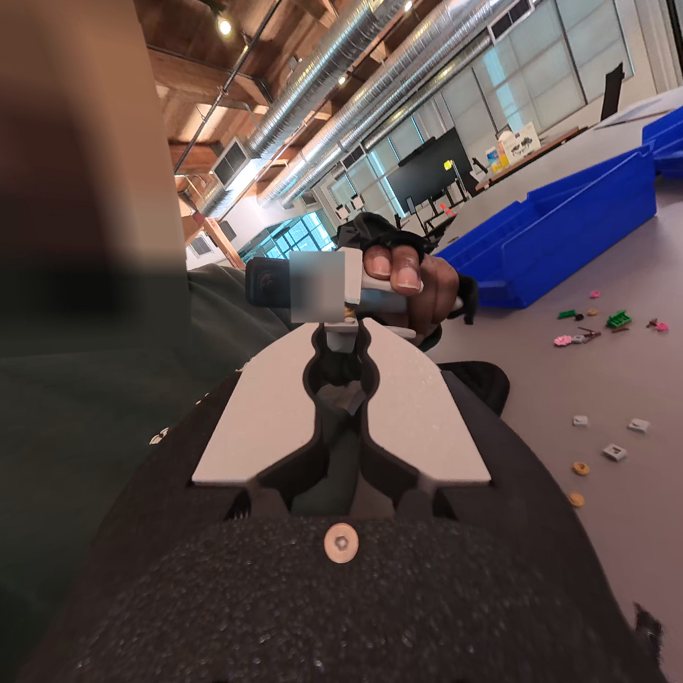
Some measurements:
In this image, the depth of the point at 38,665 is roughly 4.0cm.
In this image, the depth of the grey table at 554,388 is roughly 26.3cm.
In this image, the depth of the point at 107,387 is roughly 23.6cm.
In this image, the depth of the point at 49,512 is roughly 17.5cm.
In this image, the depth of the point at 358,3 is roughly 269.3cm.
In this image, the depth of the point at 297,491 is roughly 7.4cm.
